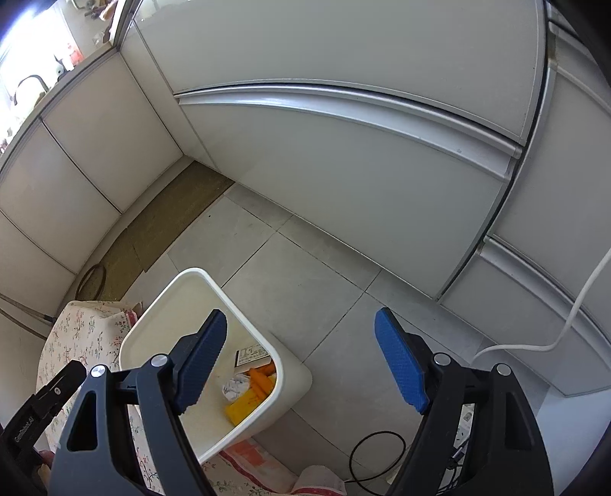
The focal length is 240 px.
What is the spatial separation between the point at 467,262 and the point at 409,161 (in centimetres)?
14.4

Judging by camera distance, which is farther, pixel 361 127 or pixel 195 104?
pixel 195 104

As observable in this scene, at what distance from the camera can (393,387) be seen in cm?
38.4

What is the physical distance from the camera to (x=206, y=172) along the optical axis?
925 millimetres

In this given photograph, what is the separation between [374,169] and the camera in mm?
250

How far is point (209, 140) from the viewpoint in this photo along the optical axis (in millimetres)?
568

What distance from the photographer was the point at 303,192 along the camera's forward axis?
17.06 inches

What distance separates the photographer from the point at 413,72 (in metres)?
0.125

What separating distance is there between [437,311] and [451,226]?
292 mm

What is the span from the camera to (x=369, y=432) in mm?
346

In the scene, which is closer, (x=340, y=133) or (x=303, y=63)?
(x=303, y=63)

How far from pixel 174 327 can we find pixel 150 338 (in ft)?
0.152

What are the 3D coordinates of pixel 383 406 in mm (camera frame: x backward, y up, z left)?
(-367, -303, -163)

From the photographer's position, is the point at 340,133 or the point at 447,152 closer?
the point at 447,152

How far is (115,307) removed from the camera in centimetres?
50.9

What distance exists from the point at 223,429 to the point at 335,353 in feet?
0.894

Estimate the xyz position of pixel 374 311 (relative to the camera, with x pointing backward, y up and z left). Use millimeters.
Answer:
(-476, -127, -157)

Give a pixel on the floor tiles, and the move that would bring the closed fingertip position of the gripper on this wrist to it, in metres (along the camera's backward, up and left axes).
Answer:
(306, 275), offset (-0.433, -0.018, -0.011)
